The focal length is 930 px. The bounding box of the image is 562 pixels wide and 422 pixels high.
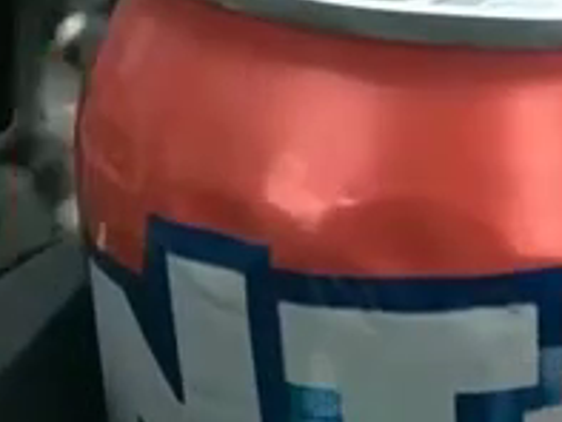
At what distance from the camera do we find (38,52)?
18.7 centimetres

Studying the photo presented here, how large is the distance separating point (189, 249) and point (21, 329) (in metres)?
0.023

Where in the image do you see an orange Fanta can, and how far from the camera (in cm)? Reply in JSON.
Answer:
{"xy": [423, 263], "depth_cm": 6.0}

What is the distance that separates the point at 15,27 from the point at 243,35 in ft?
0.431

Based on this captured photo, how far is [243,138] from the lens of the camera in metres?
0.062

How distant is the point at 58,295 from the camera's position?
8.8cm

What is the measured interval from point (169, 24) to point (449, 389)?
32mm

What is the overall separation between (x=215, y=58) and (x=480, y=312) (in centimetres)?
2.5

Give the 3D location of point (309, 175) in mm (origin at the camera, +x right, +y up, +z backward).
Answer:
(2, 2, -60)

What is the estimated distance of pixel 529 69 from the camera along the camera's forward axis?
2.31 inches

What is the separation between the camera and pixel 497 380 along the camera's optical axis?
0.208ft

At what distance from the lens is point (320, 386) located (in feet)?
0.213

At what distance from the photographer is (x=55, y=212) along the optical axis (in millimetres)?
198

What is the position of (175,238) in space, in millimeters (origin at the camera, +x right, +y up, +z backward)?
(-7, -2, -66)

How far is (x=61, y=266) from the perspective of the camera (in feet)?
0.308
